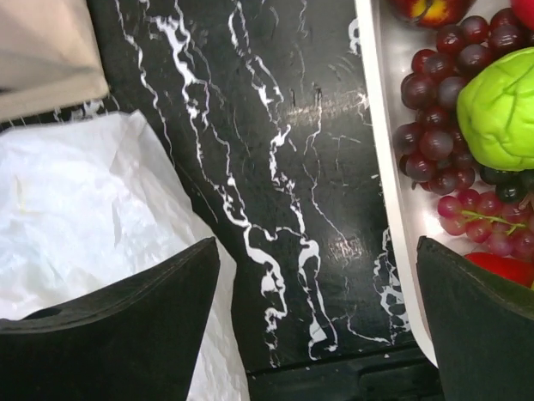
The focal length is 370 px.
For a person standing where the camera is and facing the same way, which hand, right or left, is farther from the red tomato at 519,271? left
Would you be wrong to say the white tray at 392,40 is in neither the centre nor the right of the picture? yes
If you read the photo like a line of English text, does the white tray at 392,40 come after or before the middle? after
